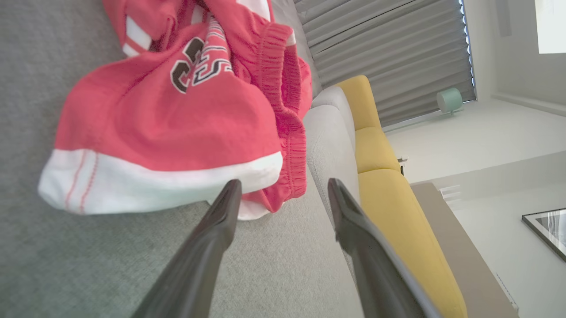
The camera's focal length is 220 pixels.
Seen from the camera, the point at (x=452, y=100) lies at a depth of 2.679 meters.
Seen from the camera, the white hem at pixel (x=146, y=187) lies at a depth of 0.093 meters.
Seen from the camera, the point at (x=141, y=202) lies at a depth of 0.094 meters.
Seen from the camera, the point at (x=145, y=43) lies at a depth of 0.107 meters.
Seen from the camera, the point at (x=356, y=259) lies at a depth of 0.073 meters.
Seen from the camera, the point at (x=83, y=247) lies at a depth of 0.093 meters.
